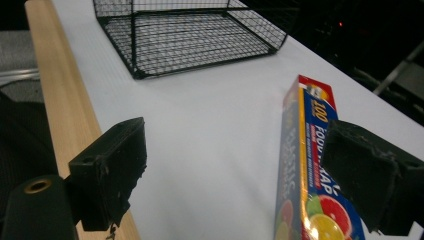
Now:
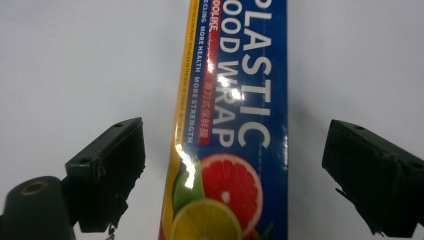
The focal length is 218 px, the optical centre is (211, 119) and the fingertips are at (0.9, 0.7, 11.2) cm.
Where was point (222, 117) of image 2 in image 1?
[324, 179]
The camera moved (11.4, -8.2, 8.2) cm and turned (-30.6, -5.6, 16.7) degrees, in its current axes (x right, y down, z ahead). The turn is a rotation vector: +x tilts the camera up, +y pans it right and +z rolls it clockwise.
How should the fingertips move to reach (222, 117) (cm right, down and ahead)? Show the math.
Match in image 1: (324, 179)
Lens distortion: small
Corrected for the turn = (324, 179) rotated by (30.6, 5.6, -16.7) degrees = (354, 18)
Disparity in x = 354 - 222 = 132 px
Pixels from centre = 354 - 211 = 143 px
Depth = (focal length · move right - pixels from centre · move ahead) / disparity = (218 · 11.4 - 143 · 8.2) / 132 = (2485.2 - 1172.6) / 132 = 1312.6 / 132 = 9.9 cm
Right of the camera = (x - centre x) · depth / focal length = (222 - 211) · 9.9 / 218 = 0.5 cm
Down from the camera = (y - centre y) · depth / focal length = (117 - 119) · 9.9 / 218 = -0.1 cm
From the fingertips = (right, down, depth) - fingertips = (0.5, -0.1, 9.9) - (0.9, 0.7, 11.2) = (-0.4, -0.8, -1.3) cm
Between the fingers? maybe
